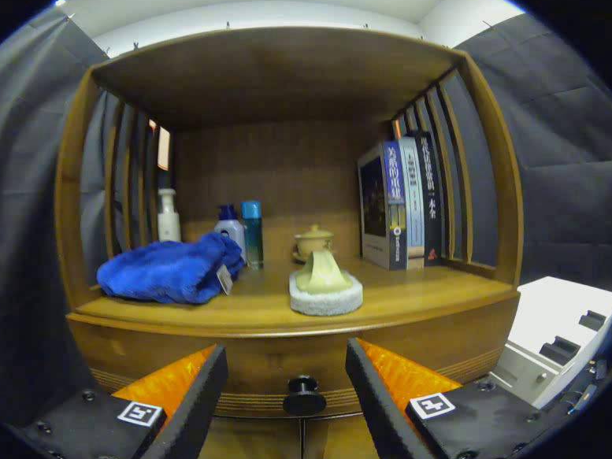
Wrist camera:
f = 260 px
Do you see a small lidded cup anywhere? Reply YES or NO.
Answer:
YES
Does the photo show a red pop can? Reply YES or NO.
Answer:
NO
